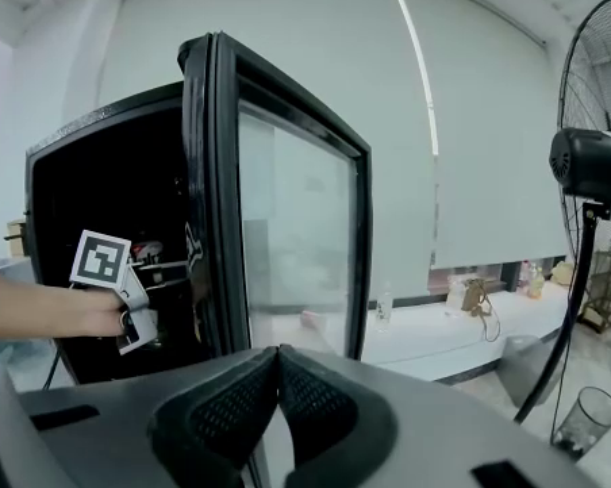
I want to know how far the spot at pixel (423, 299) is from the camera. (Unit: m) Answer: Approximately 0.959 m.
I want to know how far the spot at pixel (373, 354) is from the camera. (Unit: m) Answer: It's roughly 0.672 m from the lens.
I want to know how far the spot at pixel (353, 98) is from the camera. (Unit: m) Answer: 0.744 m, roughly.
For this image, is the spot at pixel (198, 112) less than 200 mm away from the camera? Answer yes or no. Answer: Yes
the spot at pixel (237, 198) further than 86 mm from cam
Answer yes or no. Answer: Yes
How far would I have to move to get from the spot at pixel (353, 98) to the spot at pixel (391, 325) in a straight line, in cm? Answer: I get 97.8 cm.
